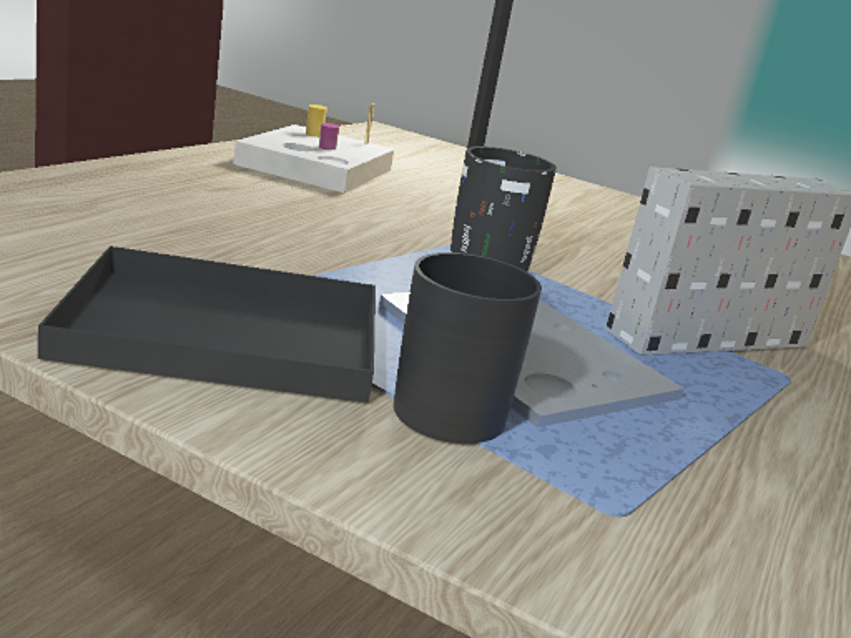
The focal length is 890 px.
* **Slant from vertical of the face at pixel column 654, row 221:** 0 degrees
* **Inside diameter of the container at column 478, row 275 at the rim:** 7 centimetres
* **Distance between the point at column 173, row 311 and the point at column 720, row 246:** 41 centimetres
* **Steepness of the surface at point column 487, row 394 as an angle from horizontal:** 88 degrees
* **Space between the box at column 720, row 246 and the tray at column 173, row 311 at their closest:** 20 centimetres
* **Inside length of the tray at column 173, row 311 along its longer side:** 20 centimetres
